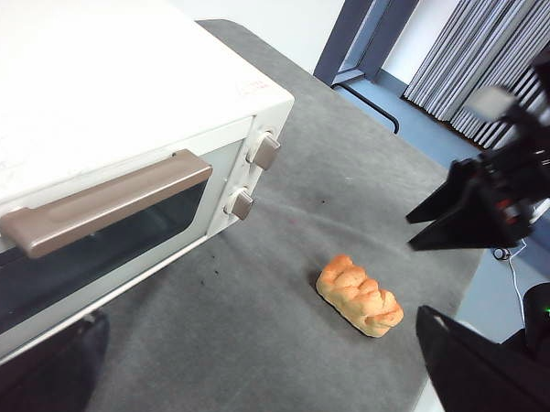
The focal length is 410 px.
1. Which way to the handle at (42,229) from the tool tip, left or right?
Left
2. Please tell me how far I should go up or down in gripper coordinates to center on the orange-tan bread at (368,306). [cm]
19.1cm down
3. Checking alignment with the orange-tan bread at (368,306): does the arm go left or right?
Right
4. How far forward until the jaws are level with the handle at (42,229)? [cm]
About 9.3cm
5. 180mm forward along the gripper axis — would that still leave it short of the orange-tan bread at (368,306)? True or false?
True
